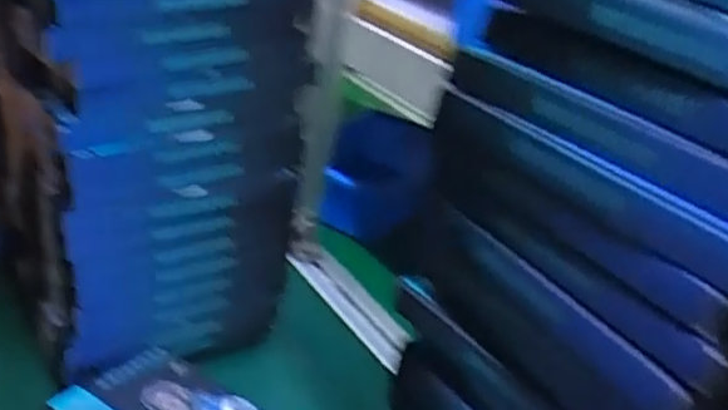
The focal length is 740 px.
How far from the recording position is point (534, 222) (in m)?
0.34

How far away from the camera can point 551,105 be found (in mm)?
328

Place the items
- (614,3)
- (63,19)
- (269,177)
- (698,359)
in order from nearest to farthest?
(698,359), (614,3), (63,19), (269,177)

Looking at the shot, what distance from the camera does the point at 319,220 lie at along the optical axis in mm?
727

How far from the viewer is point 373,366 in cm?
54.9

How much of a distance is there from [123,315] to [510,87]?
27.8 centimetres

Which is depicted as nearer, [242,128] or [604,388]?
[604,388]

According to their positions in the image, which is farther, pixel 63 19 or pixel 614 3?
pixel 63 19

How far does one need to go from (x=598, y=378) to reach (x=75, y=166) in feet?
0.94

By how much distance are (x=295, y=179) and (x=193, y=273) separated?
94 mm

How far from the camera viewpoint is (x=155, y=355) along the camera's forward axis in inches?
18.04

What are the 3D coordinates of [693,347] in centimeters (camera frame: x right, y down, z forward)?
(11.1, 5.1, 28.1)

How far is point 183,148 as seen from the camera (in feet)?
1.48

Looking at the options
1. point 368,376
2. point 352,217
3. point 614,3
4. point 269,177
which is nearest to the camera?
point 614,3

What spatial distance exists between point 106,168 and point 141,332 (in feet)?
0.40

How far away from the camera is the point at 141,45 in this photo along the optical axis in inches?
16.64

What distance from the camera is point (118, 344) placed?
18.61 inches

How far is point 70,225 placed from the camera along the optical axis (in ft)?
1.39

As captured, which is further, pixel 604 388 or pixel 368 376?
pixel 368 376

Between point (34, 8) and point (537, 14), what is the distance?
0.26m

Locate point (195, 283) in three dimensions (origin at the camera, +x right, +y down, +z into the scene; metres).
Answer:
(-0.115, 0.053, 0.490)

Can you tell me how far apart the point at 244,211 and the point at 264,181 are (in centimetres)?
2.4

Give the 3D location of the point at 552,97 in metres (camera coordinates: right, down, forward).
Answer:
(0.072, -0.042, 0.323)
